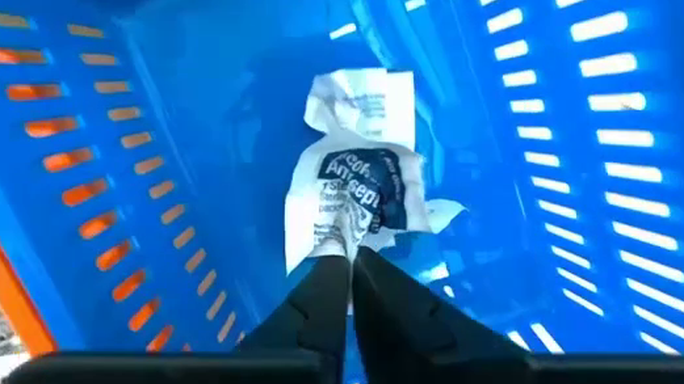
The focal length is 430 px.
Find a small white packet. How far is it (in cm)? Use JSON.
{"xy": [357, 193], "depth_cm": 11.3}
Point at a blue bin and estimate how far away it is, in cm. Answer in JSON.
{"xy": [164, 49], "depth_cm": 11.1}
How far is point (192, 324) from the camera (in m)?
0.105
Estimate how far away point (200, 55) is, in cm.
11.1
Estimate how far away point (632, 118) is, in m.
0.076
